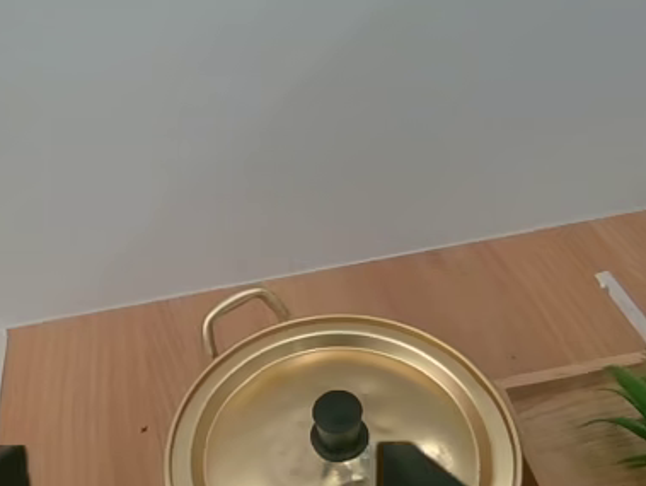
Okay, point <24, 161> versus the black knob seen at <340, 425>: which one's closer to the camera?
the black knob seen at <340, 425>
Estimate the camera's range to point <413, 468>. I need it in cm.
about 10.0cm
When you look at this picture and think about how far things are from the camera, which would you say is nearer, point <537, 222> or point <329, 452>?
point <329, 452>
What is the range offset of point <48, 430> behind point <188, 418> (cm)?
about 8.0cm
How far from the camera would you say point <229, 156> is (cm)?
about 43.6cm
